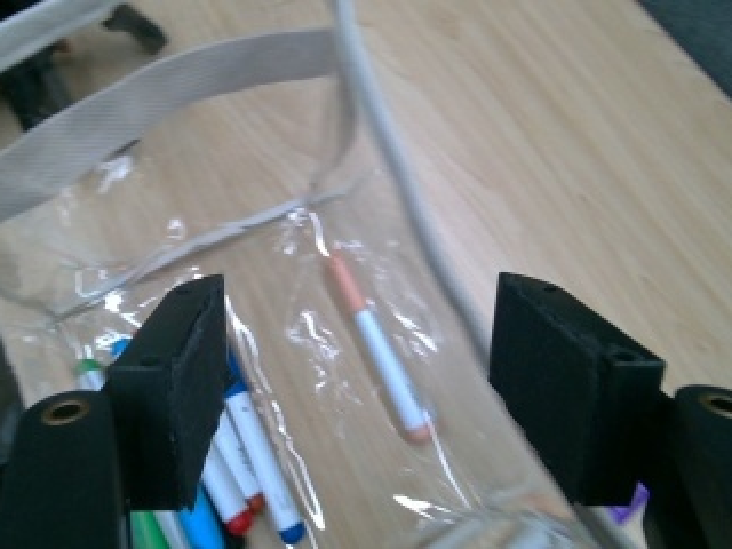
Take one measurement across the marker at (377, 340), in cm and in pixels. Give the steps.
Real size ≈ 14.1 cm
Edges: (335, 250), (425, 443)
Size in pixels = √((425 - 335)² + (443 - 250)²) = 213 px
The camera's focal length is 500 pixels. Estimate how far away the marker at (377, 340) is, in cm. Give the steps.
Depth = focal length · real size / size in pixels = 500 · 14.1 / 213 = 33.1 cm
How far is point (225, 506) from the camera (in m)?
0.28
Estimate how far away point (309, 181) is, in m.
0.37
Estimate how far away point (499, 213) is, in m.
0.37
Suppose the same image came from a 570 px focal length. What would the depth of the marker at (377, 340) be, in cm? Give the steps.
Depth = focal length · real size / size in pixels = 570 · 14.1 / 213 = 37.7 cm
